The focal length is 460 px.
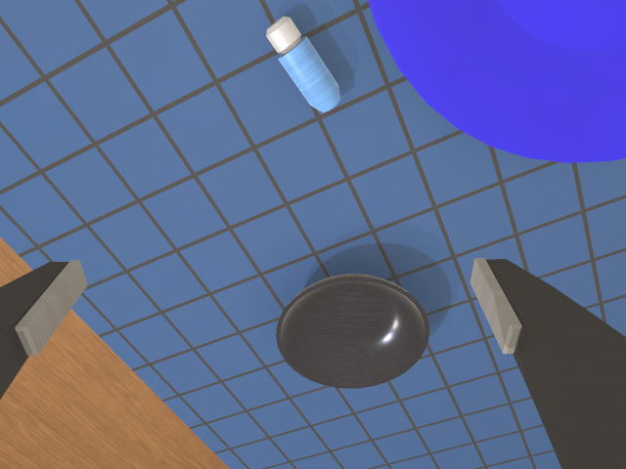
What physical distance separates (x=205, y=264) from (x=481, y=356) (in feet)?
0.744

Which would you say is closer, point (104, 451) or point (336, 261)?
point (336, 261)

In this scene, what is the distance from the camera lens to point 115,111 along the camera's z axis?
0.874ft

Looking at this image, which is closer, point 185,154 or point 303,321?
point 185,154

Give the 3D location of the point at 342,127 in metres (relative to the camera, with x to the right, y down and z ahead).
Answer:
(0.017, -0.062, 0.269)

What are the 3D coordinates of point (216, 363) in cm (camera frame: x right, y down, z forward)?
(-7.8, 10.6, 37.8)

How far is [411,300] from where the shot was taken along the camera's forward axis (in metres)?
0.304

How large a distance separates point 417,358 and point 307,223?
5.01 inches

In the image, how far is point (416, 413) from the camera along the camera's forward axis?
40.8 cm

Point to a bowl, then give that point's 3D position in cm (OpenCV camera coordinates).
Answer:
(352, 331), at (3.0, 7.4, 35.1)

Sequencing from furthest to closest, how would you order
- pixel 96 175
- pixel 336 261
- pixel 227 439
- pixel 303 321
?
1. pixel 227 439
2. pixel 303 321
3. pixel 336 261
4. pixel 96 175

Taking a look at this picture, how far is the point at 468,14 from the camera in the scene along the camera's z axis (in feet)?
0.751

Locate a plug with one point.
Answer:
(303, 64)

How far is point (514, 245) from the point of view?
0.312 metres

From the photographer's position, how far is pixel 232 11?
237mm

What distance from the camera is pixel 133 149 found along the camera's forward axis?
27.9 cm

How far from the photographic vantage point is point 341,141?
0.899 feet

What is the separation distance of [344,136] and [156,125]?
0.362 ft

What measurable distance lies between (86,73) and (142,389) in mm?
1363
